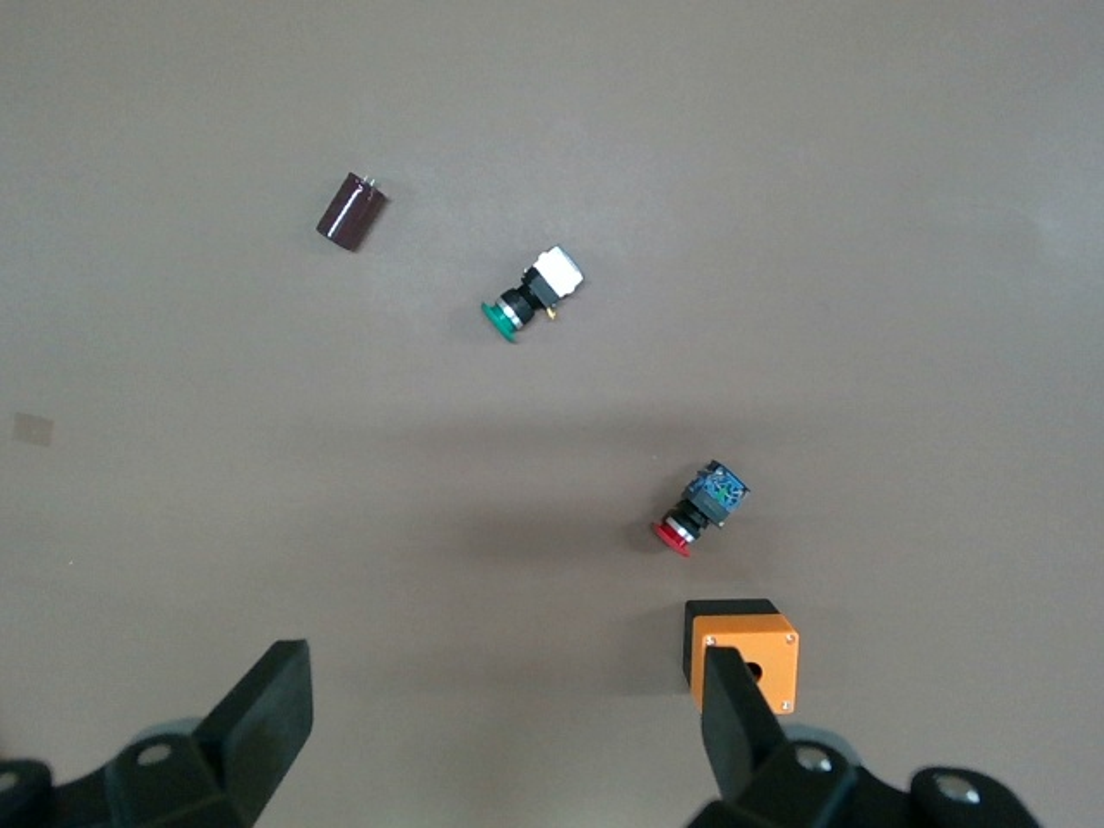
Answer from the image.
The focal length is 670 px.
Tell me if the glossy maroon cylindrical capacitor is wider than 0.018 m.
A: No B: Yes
B
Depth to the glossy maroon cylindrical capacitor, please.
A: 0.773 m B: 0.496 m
B
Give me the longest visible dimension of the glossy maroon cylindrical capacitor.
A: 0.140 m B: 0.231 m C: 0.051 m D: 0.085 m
C
